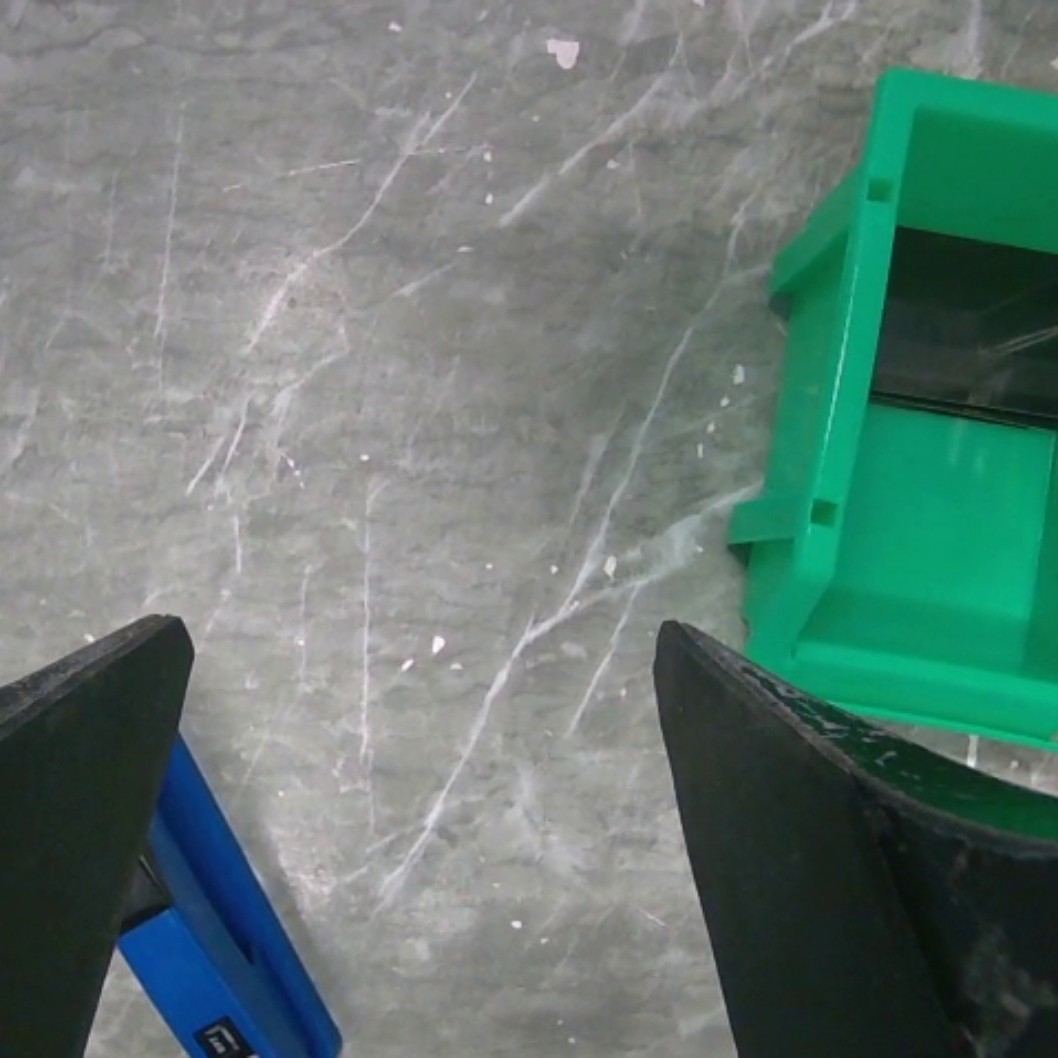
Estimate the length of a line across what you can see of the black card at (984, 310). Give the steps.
Actual size ≈ 6.0 cm
Edges: (968, 416), (996, 243)
Size in the image = √((996 - 968)² + (416 - 243)²) = 175 px
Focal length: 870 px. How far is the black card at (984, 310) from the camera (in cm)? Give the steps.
Depth = focal length × actual size / size in the image = 870 × 6.0 / 175 = 29.8 cm
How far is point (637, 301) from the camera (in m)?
0.312
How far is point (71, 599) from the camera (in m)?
0.314
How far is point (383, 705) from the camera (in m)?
0.309
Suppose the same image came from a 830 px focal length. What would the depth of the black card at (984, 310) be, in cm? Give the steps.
Depth = focal length × actual size / size in the image = 830 × 6.0 / 175 = 28.5 cm
